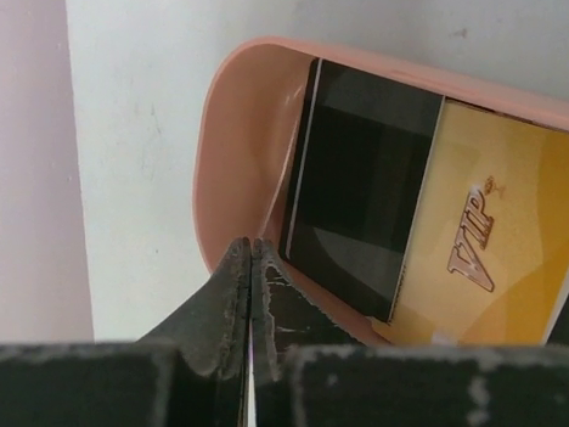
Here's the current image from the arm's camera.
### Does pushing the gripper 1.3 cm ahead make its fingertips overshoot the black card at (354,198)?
nope

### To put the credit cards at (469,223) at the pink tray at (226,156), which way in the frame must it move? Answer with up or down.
up

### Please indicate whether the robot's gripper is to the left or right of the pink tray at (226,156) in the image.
right

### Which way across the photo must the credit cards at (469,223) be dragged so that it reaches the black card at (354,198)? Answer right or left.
left

